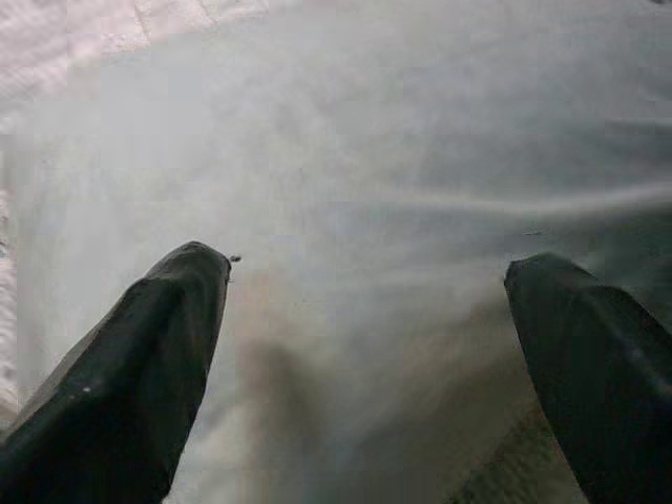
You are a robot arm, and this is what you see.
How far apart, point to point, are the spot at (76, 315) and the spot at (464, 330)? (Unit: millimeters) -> 124 mm
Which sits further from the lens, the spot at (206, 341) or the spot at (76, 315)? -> the spot at (76, 315)
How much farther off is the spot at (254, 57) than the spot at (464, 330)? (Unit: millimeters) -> 70 mm
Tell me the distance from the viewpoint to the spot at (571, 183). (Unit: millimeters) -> 169 mm
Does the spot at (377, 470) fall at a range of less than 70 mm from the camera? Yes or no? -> no
